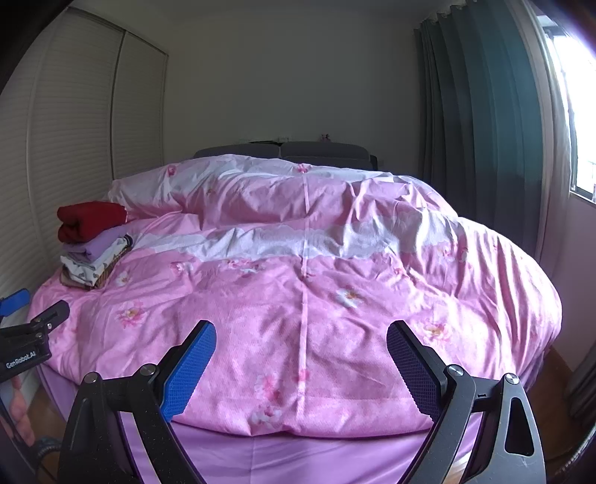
1. Depth to pixel x=374, y=367, please. Tell me briefly.
The depth of pixel x=374, y=367 is 0.308 m.
2. Less than 0.34 m between the lens and pixel x=145, y=264? Return a boolean.
false
3. Seen from the camera, which is farther off, pixel x=200, y=349 or pixel x=158, y=128? Tell me briefly.
From the camera's viewpoint, the farther of pixel x=200, y=349 and pixel x=158, y=128 is pixel x=158, y=128.
